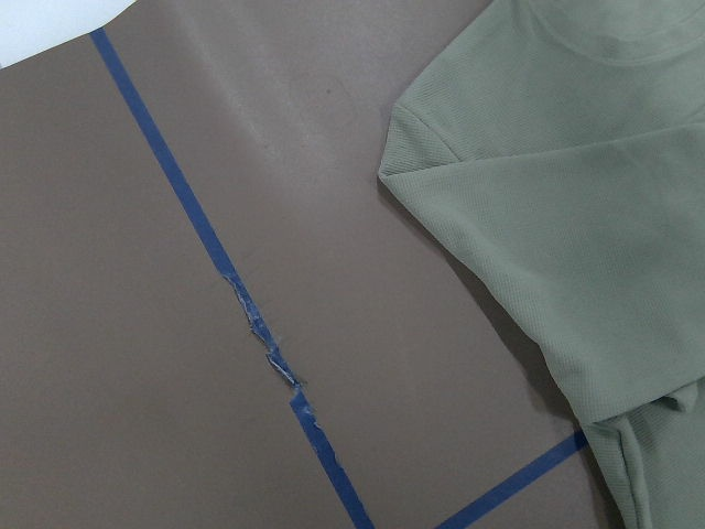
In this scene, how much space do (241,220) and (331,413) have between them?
136mm

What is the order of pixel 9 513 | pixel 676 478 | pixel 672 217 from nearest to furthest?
pixel 9 513
pixel 676 478
pixel 672 217

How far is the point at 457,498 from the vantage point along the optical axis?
0.311 m

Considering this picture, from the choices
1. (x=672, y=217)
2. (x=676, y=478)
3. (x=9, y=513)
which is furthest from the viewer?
(x=672, y=217)

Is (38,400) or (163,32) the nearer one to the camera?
(38,400)

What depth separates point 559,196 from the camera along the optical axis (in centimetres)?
35.6

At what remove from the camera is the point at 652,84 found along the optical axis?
1.261ft

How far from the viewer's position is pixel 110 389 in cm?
30.8

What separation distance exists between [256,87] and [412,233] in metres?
0.149

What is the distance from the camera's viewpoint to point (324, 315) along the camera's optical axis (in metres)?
0.327

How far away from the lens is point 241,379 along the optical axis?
0.315 meters

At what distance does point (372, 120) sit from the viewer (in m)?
0.359

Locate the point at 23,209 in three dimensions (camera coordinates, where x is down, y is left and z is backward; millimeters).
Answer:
(-37, 210, -326)

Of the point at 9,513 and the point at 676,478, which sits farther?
the point at 676,478

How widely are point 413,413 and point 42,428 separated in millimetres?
221

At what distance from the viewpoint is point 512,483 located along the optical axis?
1.036 ft

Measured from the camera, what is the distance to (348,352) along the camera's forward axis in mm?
324

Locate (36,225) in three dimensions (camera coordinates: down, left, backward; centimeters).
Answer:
(-2.7, 20.1, -32.4)

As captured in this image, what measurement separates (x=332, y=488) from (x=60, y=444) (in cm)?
16.2

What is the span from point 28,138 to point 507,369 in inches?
13.69

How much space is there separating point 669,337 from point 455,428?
154 millimetres

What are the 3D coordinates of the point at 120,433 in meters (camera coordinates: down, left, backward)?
(0.098, 0.138, -0.303)
